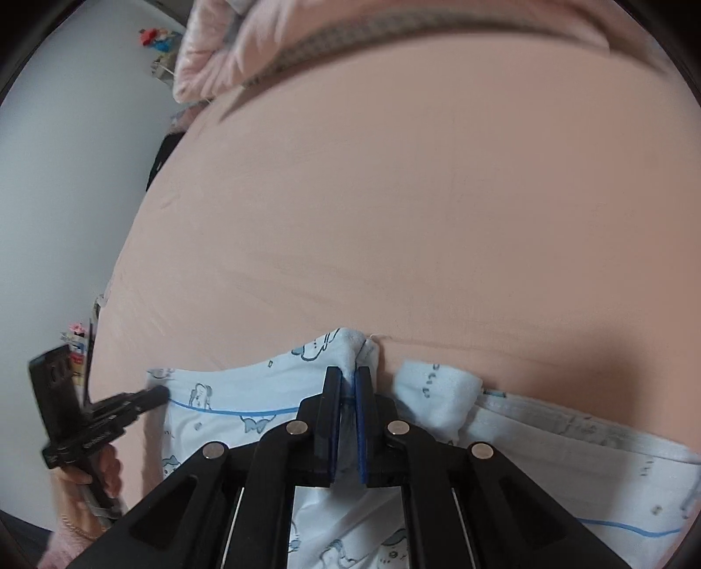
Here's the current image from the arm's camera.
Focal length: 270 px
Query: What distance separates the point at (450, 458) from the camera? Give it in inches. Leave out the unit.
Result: 2.6
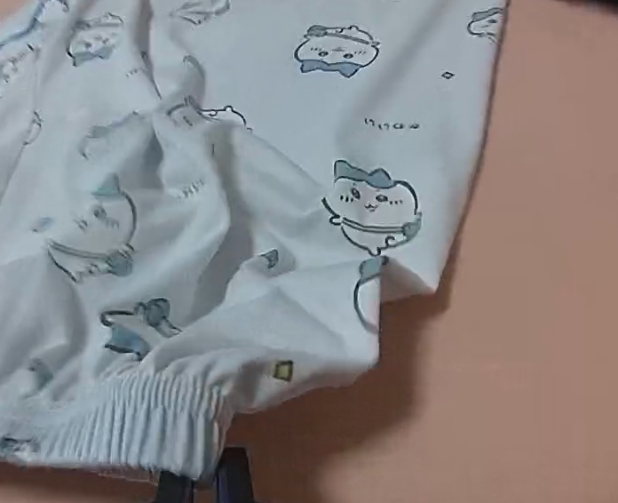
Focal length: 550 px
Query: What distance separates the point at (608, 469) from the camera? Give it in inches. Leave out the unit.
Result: 5.7
